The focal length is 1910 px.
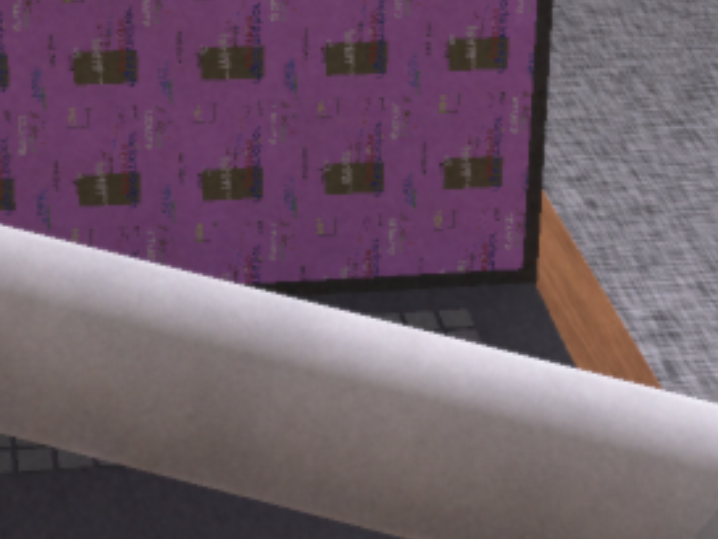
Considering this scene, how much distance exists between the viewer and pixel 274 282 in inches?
40.37

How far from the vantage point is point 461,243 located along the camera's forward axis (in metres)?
1.039

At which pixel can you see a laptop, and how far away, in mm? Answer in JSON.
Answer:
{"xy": [214, 151], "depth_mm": 993}

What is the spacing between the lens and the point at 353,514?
1.566 feet

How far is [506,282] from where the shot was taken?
1.053 m

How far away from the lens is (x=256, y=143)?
0.996 meters

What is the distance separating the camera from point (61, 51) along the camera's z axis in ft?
3.144

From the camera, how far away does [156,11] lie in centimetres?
96.1

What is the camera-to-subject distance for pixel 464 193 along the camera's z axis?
1029 millimetres
